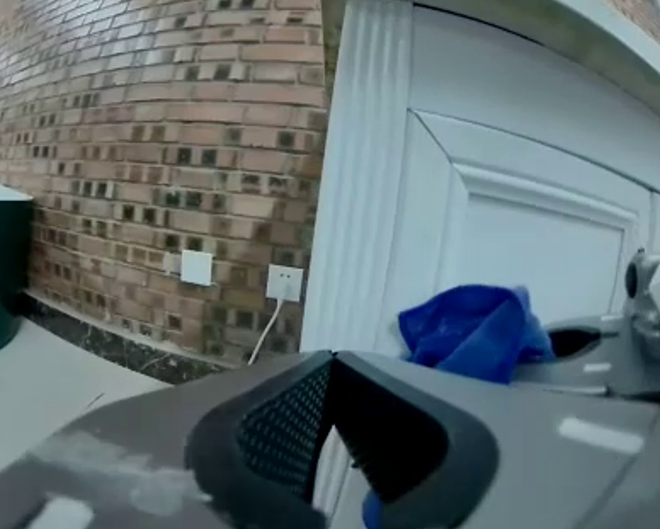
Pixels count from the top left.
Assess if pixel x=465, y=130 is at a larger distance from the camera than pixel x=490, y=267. no
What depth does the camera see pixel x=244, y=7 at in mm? 487 mm
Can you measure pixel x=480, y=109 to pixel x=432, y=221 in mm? 87 mm
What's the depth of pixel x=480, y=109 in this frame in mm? 140 mm
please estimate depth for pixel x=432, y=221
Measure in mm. 155 mm
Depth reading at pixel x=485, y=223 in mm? 159 mm
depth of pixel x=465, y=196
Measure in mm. 154 mm
